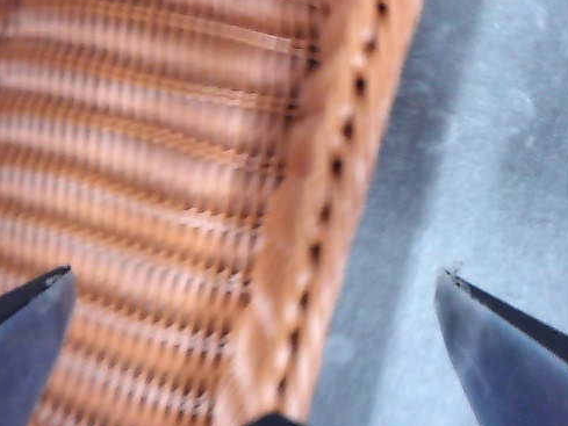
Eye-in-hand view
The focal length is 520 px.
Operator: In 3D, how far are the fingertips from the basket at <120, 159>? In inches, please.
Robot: Around 3.9 inches
